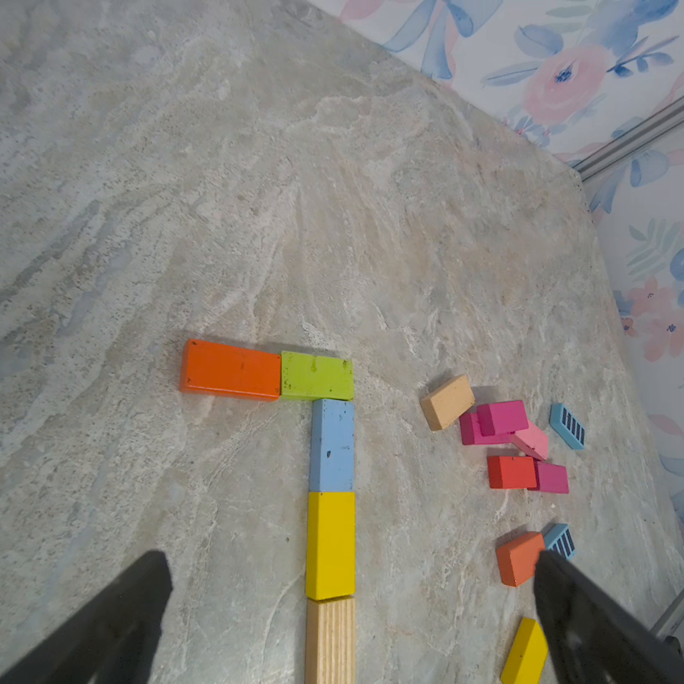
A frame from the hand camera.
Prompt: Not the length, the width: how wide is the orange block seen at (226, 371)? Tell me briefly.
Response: Roughly 3.0 centimeters.

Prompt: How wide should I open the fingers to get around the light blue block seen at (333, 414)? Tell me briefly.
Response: 3.2 centimeters wide.

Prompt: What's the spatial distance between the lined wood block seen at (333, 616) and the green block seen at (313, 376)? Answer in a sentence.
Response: I'd say 14.5 centimeters.

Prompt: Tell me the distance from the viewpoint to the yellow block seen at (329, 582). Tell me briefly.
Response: 24.7 centimeters from the camera.

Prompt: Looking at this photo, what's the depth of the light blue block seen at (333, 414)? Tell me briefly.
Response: Roughly 27.9 centimeters from the viewpoint.

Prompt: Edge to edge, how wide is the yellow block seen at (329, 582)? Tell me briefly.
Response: About 3.3 centimeters, judging by the image.

